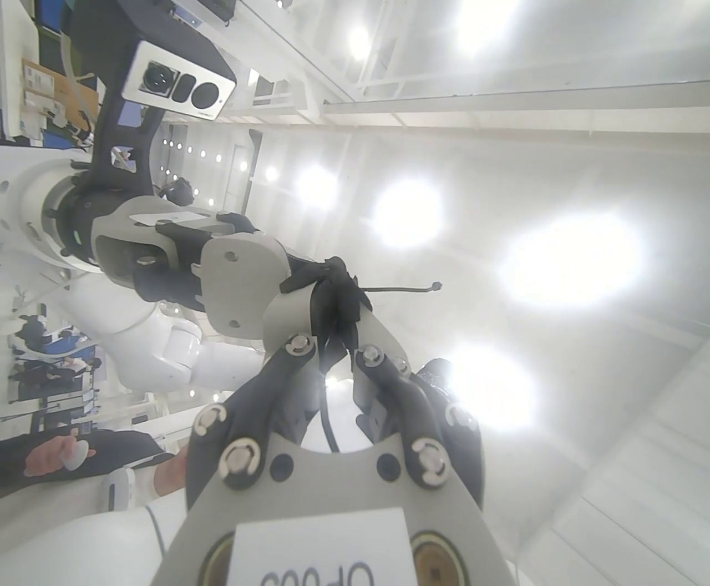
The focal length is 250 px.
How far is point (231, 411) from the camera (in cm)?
7.3
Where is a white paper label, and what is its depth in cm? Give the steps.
Pixel: (363, 548)
Edge pixels: (233, 547), (410, 547)
Size in the image = 410 − 233 = 177 px
True size ≈ 3.5 cm
Distance = focal length × true size ÷ size in the image = 250 × 3.5 ÷ 177 = 4.9 cm
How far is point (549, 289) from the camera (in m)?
3.707
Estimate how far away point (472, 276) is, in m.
4.164
